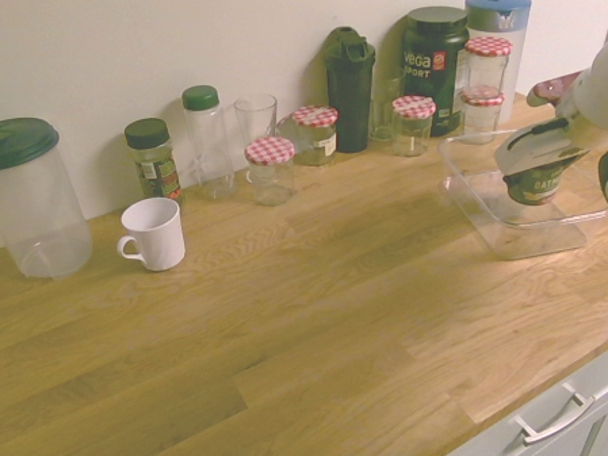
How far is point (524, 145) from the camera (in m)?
0.651
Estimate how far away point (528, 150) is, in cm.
65.0
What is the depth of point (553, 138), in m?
0.650
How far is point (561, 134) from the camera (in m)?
0.652
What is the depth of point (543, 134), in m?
0.649
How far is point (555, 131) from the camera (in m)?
0.653
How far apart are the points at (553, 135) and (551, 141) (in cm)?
0.8
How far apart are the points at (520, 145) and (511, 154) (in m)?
0.020
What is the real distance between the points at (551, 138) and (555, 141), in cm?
0.6
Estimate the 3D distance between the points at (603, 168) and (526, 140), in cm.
12.6
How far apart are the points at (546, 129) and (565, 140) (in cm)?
3.6
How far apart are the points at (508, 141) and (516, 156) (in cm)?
2.3
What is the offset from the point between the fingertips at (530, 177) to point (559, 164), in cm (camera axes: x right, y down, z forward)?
3.4, -1.8, -2.7
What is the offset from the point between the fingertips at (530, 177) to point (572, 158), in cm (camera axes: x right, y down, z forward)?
3.6, -2.2, -5.8
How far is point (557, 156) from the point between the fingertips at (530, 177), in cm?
12.4
